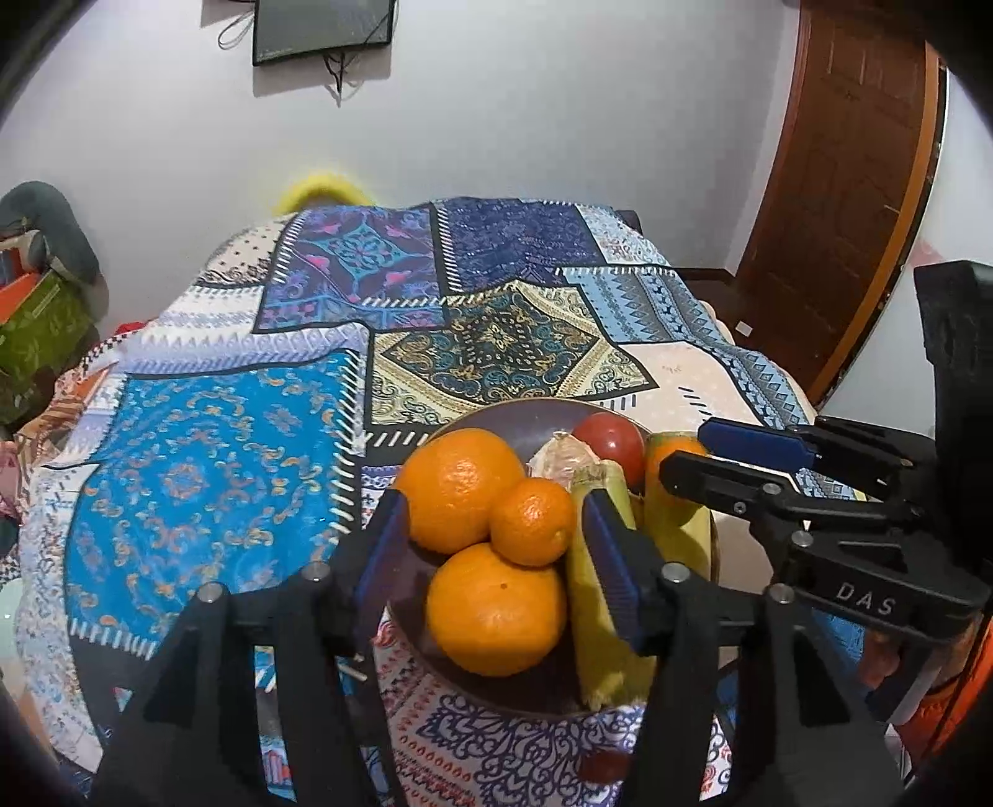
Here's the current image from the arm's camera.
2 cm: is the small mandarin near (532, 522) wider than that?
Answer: Yep.
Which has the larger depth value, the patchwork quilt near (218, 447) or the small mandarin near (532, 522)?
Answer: The patchwork quilt.
